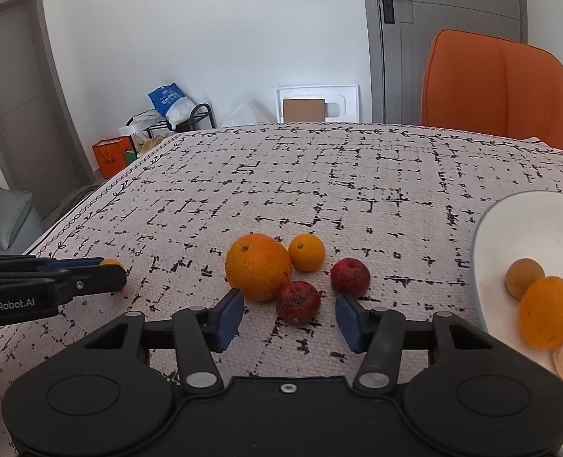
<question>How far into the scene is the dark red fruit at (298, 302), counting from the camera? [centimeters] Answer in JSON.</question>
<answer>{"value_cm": 15.5}</answer>
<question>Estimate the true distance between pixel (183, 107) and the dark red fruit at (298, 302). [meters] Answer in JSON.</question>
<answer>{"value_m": 1.829}</answer>
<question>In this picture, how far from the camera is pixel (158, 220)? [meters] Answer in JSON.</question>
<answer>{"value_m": 0.266}</answer>
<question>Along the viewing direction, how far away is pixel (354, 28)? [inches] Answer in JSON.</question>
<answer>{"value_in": 48.0}</answer>
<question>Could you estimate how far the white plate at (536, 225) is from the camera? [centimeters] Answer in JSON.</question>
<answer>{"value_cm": 15.3}</answer>
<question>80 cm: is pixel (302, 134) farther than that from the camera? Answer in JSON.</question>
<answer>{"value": false}</answer>
